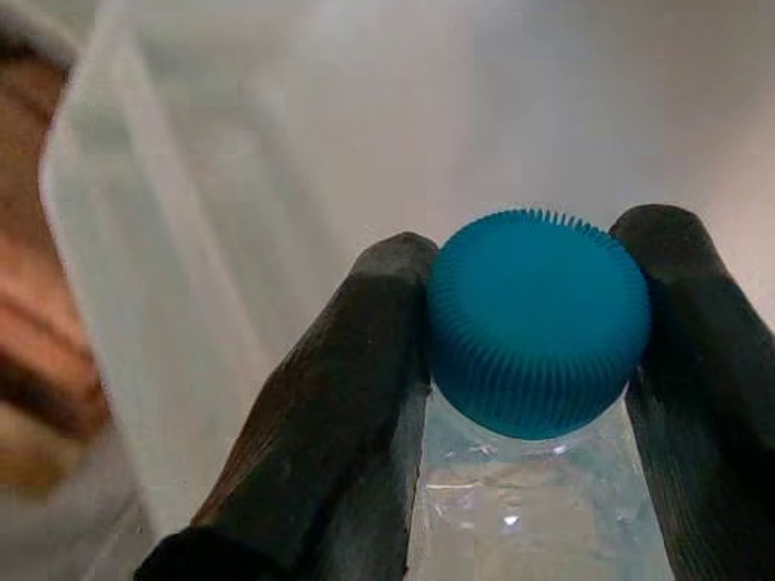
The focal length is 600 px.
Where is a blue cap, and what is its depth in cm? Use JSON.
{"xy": [538, 300], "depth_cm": 7.6}
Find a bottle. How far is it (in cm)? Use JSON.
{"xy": [511, 384], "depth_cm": 7.2}
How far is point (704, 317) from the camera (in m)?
0.067
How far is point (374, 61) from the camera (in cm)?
26.0
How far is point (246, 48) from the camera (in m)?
0.272
